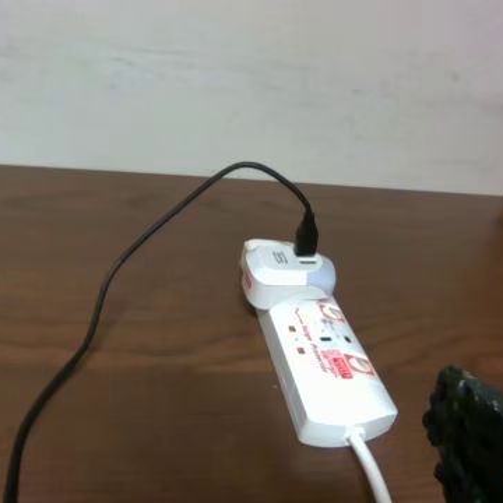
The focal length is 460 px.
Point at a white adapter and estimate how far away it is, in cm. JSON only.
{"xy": [340, 403], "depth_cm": 27.7}
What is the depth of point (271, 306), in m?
0.347
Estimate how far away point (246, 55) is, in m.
0.550
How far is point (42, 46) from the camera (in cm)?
52.4
